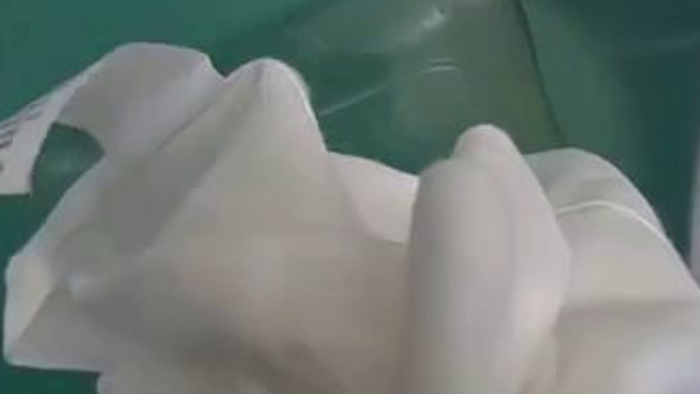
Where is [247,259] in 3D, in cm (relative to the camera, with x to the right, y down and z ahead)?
(-1.4, 0.9, 9.5)

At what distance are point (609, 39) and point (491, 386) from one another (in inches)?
5.72

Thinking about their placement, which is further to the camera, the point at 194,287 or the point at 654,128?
the point at 654,128

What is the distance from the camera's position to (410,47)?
191 mm

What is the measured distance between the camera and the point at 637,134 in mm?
198

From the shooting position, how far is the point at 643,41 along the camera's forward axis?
0.636 feet

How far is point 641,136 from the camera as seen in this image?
0.198 m

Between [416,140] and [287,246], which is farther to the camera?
[416,140]

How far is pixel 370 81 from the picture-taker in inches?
7.54

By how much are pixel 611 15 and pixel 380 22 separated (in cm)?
6.4

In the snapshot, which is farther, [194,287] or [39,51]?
[39,51]

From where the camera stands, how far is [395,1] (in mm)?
188

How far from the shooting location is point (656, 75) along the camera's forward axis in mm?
195

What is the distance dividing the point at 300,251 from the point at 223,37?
4.21 inches

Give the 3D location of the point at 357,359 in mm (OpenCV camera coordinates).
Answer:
(1, 21, 86)

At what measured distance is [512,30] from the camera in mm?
192

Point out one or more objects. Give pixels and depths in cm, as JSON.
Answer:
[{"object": "crumpled plain white towel", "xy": [374, 342], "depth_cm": 8.6}]
